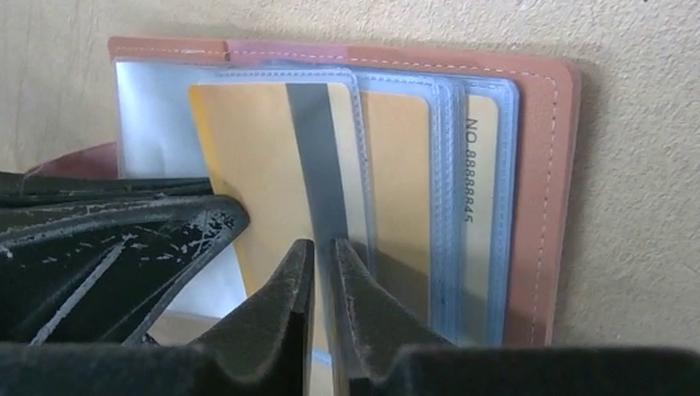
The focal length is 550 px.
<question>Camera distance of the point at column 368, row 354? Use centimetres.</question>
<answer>7.3 centimetres</answer>
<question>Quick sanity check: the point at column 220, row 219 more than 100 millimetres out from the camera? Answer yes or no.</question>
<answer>yes</answer>
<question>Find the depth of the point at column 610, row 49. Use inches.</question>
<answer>4.3 inches</answer>
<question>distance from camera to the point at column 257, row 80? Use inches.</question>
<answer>5.6 inches</answer>
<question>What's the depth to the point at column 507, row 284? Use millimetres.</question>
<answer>131 millimetres</answer>
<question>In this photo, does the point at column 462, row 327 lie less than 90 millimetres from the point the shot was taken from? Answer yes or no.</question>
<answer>no</answer>
